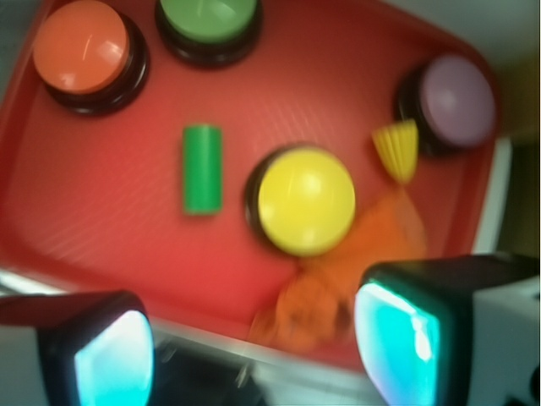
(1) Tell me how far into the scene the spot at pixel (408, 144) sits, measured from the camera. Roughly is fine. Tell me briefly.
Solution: The depth of the spot at pixel (408, 144) is 8 in.
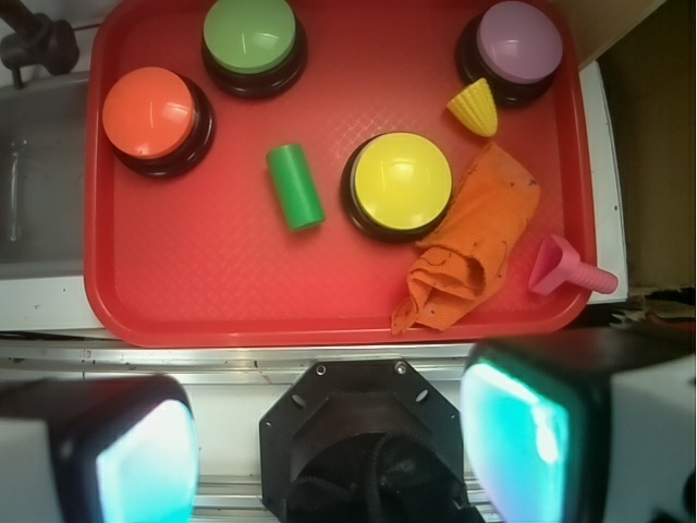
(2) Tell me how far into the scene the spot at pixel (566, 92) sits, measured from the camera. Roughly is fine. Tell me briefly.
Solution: The depth of the spot at pixel (566, 92) is 11 in.
